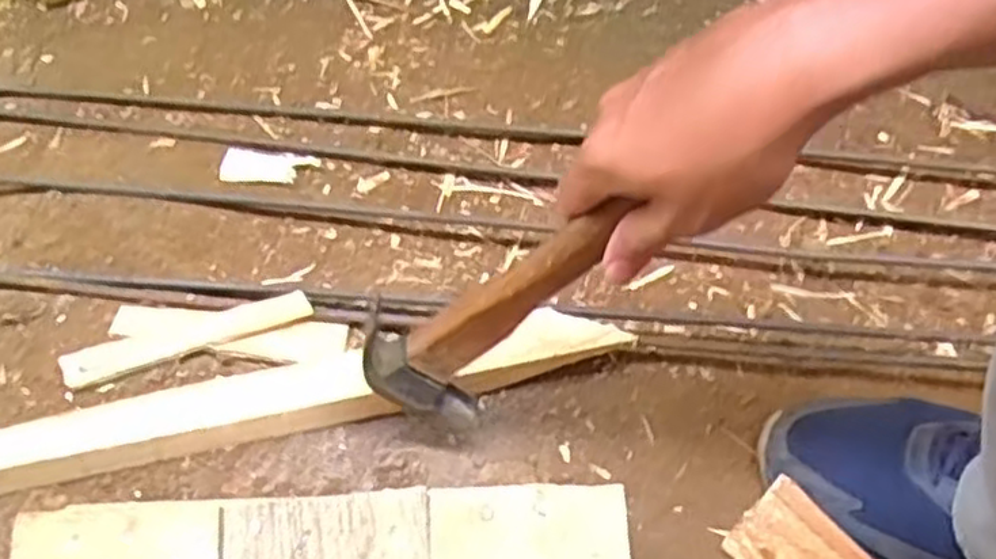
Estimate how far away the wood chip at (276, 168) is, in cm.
67.6
